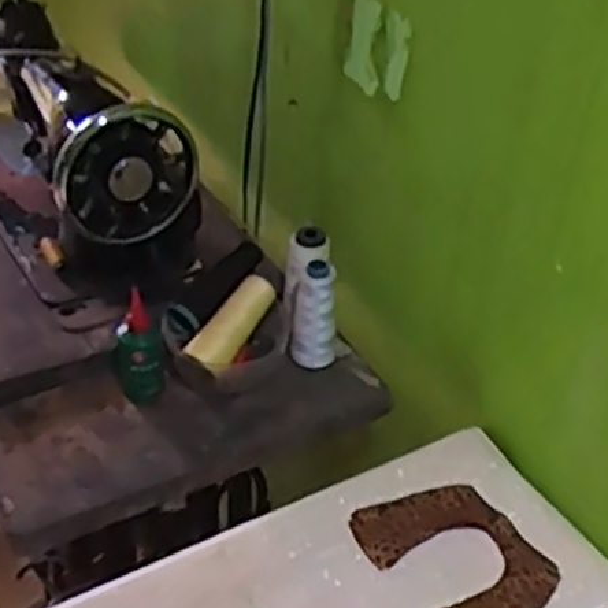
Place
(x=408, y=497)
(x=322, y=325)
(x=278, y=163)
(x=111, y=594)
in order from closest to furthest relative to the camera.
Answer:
1. (x=111, y=594)
2. (x=408, y=497)
3. (x=322, y=325)
4. (x=278, y=163)

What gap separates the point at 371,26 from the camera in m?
0.89

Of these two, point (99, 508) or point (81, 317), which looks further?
point (81, 317)

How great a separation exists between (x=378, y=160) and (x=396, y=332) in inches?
6.73

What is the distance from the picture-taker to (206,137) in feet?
4.81

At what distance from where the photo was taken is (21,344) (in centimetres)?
95.6

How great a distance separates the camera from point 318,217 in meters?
1.04

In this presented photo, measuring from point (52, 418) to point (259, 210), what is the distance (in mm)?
354

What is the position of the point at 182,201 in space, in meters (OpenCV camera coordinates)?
(-0.119, -0.099, 0.964)

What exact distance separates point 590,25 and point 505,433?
358 millimetres

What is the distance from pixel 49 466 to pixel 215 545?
0.655ft

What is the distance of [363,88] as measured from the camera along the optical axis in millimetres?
931

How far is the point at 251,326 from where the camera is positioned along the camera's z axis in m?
0.94

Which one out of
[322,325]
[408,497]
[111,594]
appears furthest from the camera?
[322,325]

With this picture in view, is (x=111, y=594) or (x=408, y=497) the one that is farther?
(x=408, y=497)

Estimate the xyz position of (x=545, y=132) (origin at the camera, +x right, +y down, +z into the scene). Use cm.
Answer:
(18.4, -13.0, 75.1)

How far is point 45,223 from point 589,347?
2.105 ft

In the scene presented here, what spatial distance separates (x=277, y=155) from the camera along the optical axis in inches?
42.41

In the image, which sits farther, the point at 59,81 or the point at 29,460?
the point at 59,81

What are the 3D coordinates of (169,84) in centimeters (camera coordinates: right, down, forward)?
(-20.0, -32.4, 147.8)

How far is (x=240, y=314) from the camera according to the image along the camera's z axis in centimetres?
92.8

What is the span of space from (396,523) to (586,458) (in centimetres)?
16.6

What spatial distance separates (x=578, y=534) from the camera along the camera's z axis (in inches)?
31.87
